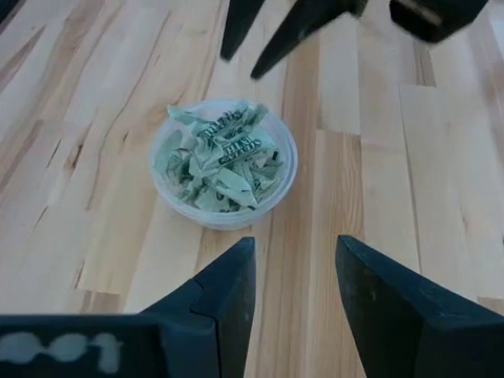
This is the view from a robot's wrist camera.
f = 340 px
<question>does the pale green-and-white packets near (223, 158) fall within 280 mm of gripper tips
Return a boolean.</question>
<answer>true</answer>
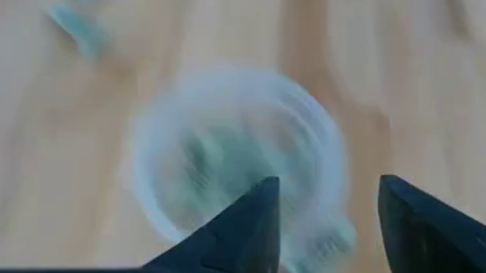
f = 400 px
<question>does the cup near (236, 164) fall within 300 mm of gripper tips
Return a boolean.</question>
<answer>true</answer>
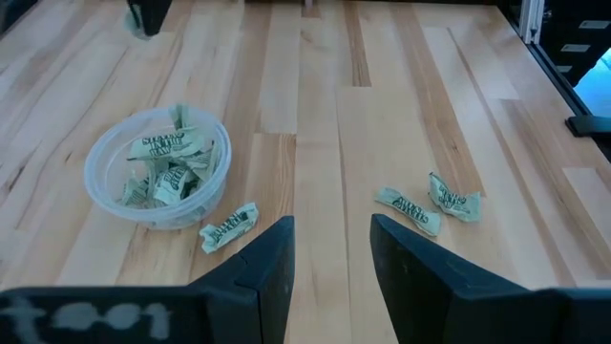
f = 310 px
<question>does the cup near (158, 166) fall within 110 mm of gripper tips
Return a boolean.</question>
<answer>false</answer>
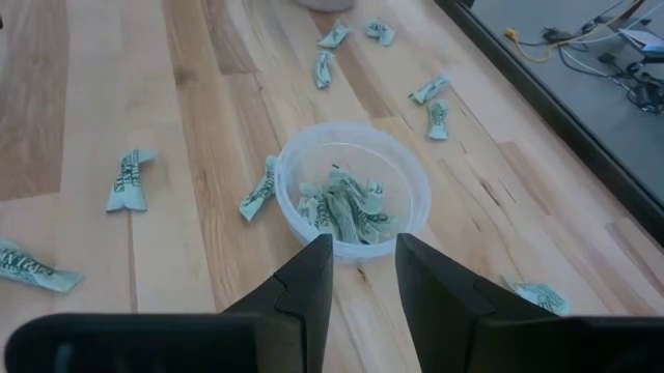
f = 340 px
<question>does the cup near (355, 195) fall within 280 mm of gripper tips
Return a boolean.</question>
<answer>true</answer>
